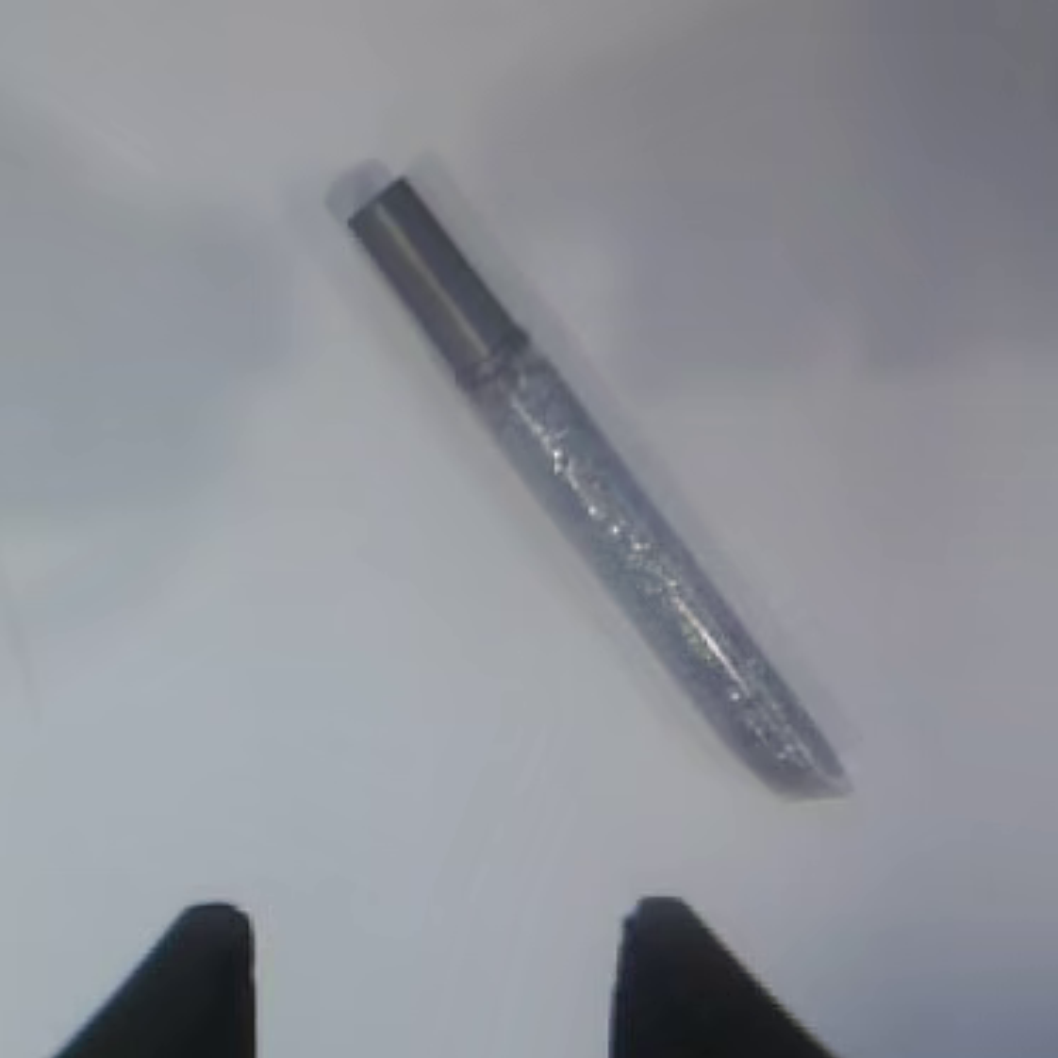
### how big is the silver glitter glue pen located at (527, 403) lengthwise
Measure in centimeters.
around 12.7cm

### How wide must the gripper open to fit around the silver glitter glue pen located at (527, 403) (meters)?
around 0.014m

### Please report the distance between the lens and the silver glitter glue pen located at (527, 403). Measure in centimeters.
around 22.5cm

